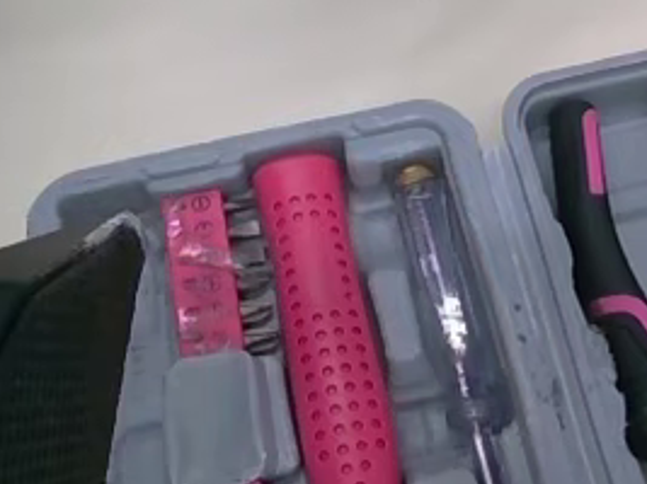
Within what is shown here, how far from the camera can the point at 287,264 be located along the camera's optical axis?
0.772 ft

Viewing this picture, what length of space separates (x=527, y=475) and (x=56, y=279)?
152 millimetres

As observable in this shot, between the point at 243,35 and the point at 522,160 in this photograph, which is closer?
the point at 522,160

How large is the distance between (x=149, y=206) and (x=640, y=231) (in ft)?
0.419

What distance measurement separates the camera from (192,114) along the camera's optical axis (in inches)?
11.04

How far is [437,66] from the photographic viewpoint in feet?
0.903

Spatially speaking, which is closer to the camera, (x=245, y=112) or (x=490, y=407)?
(x=490, y=407)

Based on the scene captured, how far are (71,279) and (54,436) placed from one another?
0.013 metres

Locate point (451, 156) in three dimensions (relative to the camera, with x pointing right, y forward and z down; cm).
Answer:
(3.3, 23.8, -2.2)

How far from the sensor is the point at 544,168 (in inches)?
9.71

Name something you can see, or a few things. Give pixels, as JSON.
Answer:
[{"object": "clear-handled screwdriver", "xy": [464, 327]}]

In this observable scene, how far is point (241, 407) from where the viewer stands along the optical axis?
22.1 centimetres

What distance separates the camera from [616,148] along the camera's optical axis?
0.811 ft

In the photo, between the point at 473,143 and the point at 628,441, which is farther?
the point at 473,143

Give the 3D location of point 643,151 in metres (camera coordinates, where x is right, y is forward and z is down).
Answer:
(0.085, 0.245, -0.024)

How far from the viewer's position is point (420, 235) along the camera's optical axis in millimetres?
236

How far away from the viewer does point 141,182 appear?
248 millimetres

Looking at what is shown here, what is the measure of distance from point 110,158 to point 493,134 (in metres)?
0.110
